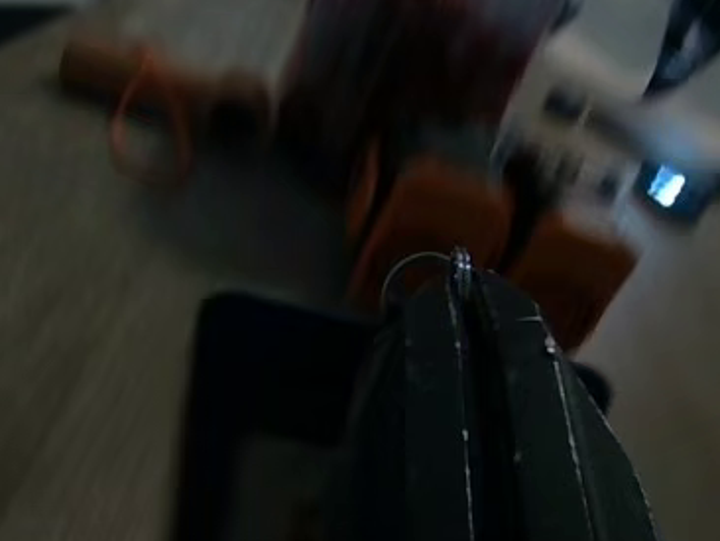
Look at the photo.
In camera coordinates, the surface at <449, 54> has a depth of 448 mm.
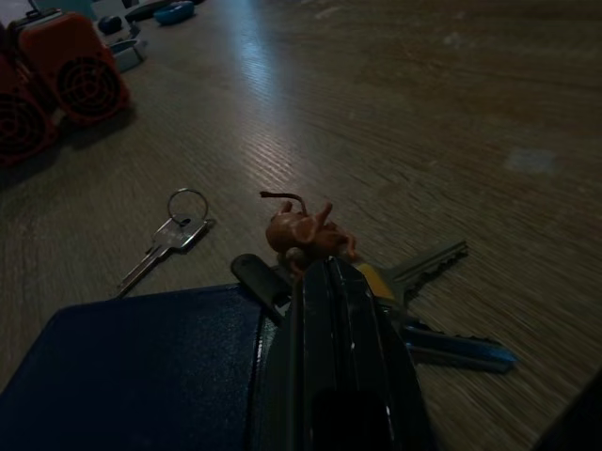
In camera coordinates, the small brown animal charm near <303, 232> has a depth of 145 mm.
